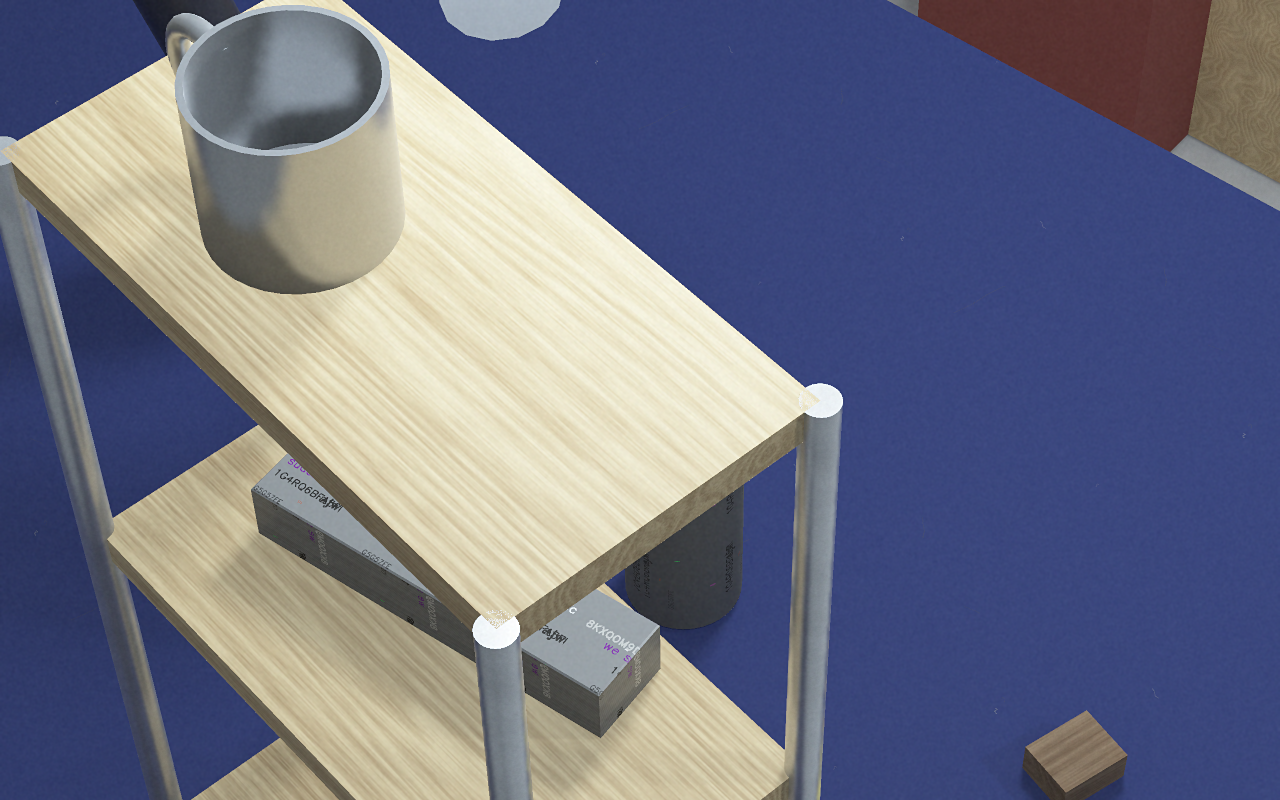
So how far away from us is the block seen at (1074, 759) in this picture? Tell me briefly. The depth of the block seen at (1074, 759) is 1.60 meters.
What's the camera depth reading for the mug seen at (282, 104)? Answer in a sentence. The depth at the mug seen at (282, 104) is 1.18 meters.
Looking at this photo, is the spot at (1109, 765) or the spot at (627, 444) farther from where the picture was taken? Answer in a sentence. In terms of distance to the camera, between the spot at (1109, 765) and the spot at (627, 444) the larger belongs to the spot at (1109, 765).
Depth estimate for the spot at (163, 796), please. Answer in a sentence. Seen from the camera, the spot at (163, 796) lies at a depth of 1.56 meters.
